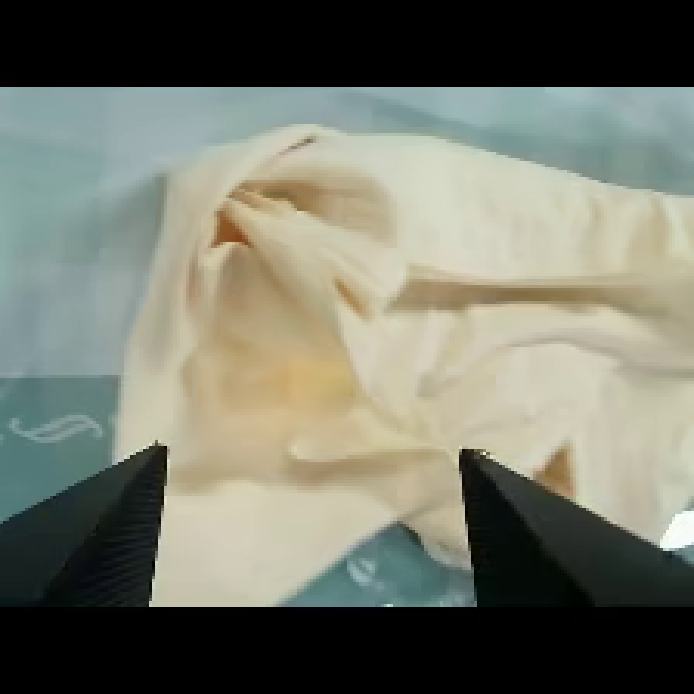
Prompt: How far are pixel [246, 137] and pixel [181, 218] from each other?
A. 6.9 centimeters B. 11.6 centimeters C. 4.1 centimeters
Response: C. 4.1 centimeters

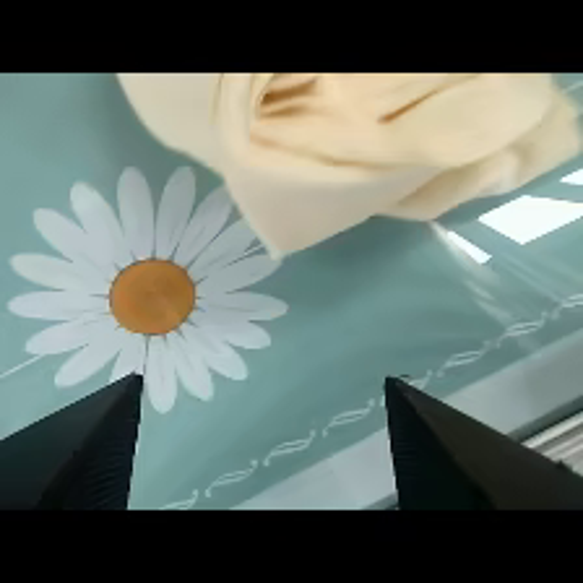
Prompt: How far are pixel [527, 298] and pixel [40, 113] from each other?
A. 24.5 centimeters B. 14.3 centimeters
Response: A. 24.5 centimeters

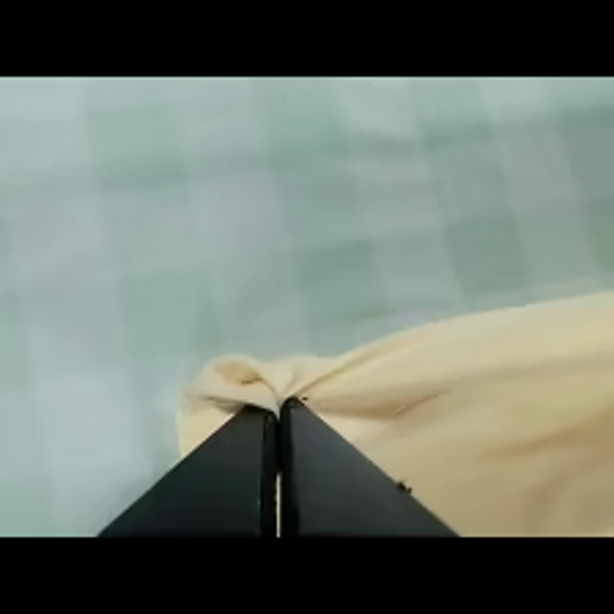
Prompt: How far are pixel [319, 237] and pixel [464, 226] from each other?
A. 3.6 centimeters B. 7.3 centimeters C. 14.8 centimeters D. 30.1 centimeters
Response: B. 7.3 centimeters

